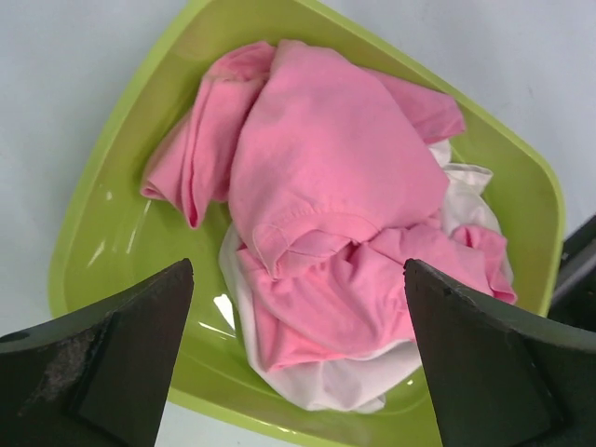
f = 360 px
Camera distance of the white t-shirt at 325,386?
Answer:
11.0 inches
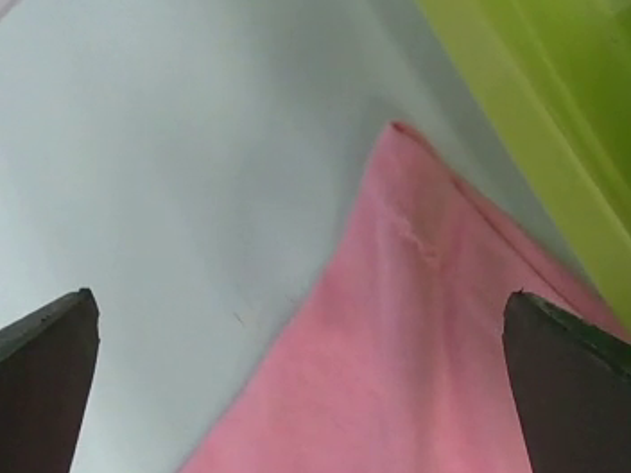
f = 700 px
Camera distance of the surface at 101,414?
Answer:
9.6 inches
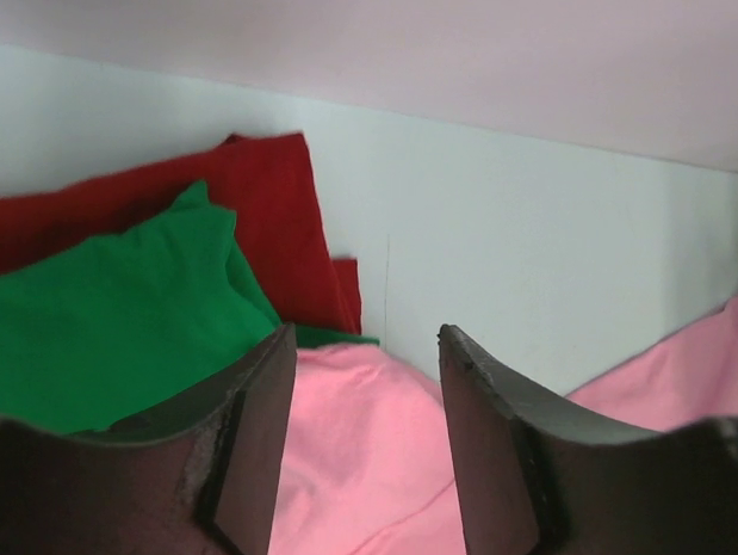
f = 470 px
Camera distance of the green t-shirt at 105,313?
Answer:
8.3 inches
